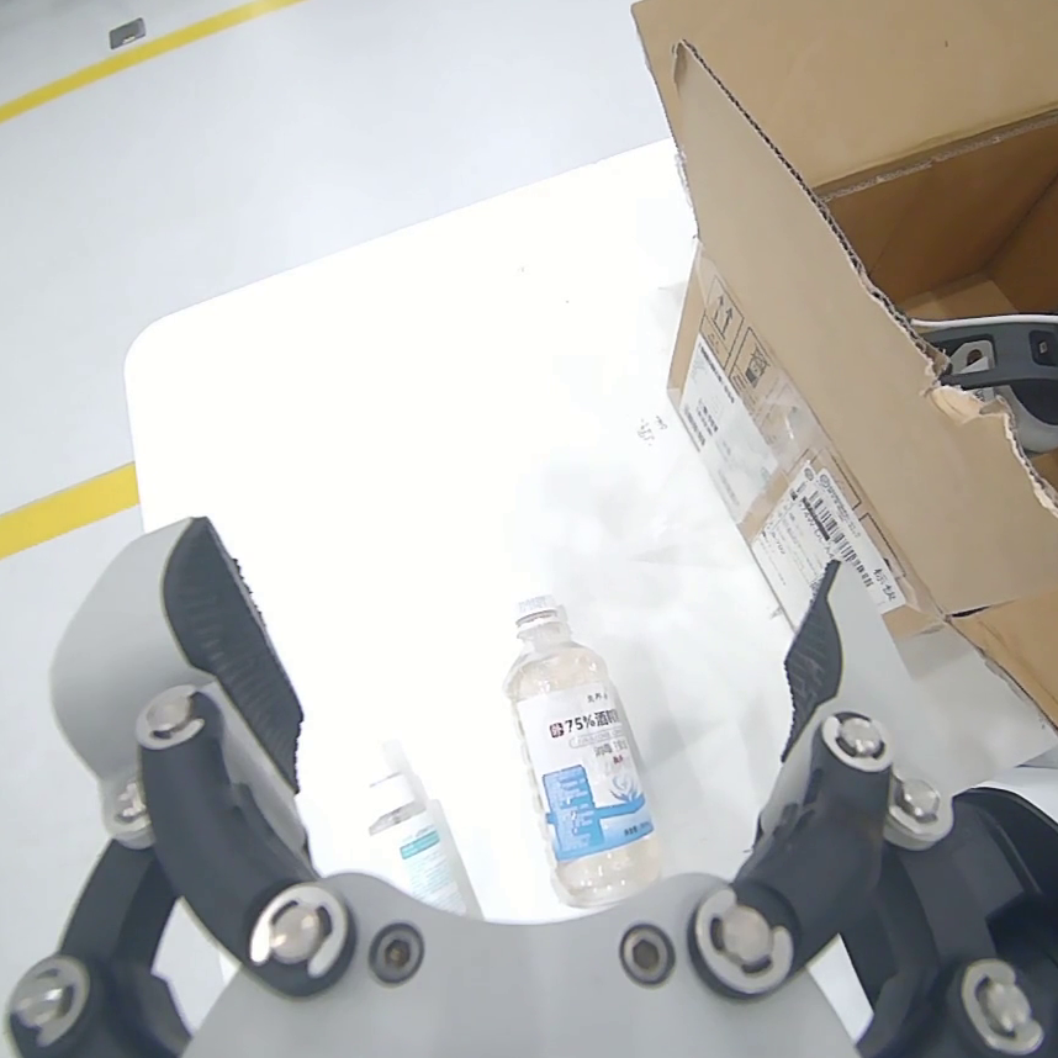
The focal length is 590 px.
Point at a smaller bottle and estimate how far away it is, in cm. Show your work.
Position in the image: (416, 851)
Edge pixels: (375, 850), (445, 823)
Apparent size = sqrt((445 - 375)^2 + (850 - 823)^2) = 75 px
Physical size: about 4.5 cm
Distance from the camera = focal length * physical size / apparent size = 590 * 4.5 / 75 = 35.4 cm
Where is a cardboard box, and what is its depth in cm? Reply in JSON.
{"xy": [903, 123], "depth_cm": 32.0}
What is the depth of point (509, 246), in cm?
53.4
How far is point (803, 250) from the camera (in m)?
0.21
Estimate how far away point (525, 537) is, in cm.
44.5
